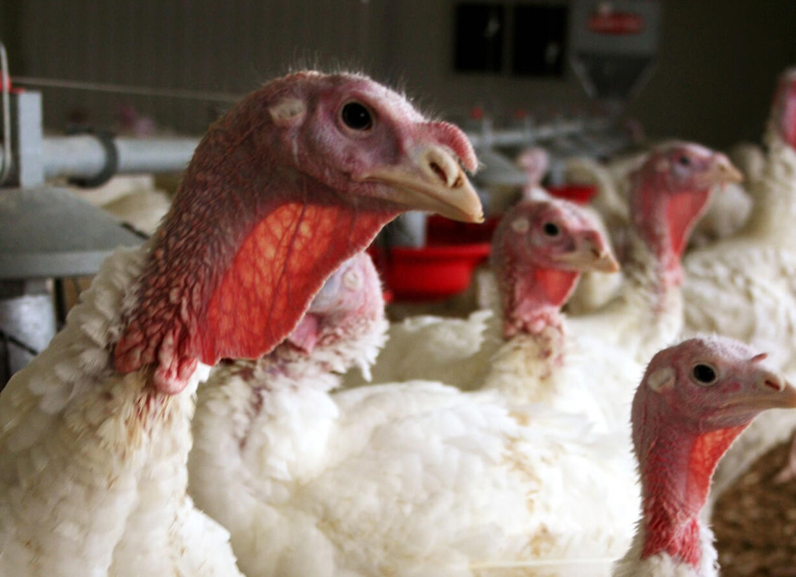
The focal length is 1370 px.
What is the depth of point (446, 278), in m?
2.226
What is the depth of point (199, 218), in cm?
104.2
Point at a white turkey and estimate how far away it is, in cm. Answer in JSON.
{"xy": [525, 291], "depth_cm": 171.8}
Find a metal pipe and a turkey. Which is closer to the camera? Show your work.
Metal pipe: at (127, 150), depth ≈ 152.6 cm
Turkey: at (395, 465), depth ≈ 135.7 cm
Depths: 135.7 < 152.6
Closer to the camera: turkey
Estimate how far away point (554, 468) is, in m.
1.417
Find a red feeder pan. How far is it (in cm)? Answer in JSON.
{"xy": [430, 270], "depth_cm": 218.5}
